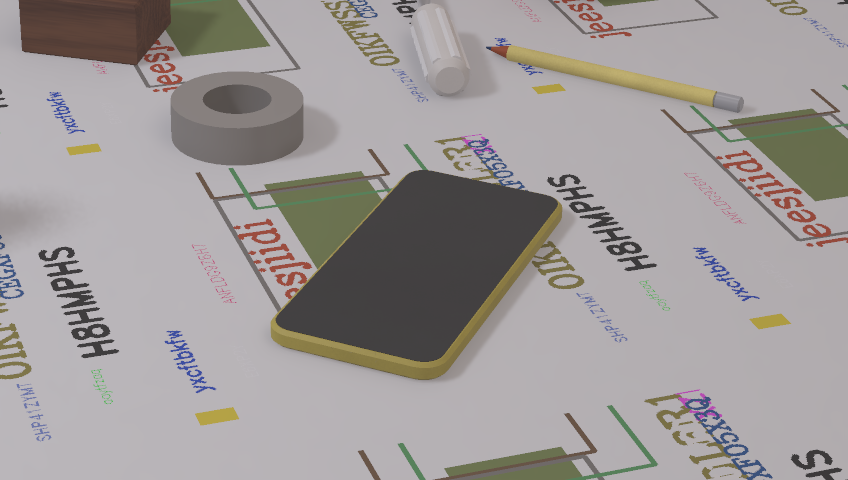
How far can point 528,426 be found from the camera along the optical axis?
825mm

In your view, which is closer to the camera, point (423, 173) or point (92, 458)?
point (92, 458)

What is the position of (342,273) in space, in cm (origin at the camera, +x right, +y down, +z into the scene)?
(-3.4, 1.4, 90.5)

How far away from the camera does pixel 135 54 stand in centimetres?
109.4

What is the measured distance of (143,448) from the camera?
0.805 metres

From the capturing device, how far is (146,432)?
32.06 inches

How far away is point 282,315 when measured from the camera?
87.5 centimetres

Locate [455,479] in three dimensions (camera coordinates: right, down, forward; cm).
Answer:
(1.1, 8.6, 79.4)

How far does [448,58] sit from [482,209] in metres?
0.132

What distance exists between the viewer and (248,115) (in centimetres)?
100.8

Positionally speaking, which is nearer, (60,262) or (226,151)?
(60,262)

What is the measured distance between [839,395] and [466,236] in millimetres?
177

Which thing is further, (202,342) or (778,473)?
(202,342)

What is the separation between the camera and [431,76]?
1.067 m

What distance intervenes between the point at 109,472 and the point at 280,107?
0.892ft

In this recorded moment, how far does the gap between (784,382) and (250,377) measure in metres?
0.208

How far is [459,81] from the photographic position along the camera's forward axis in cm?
106.9
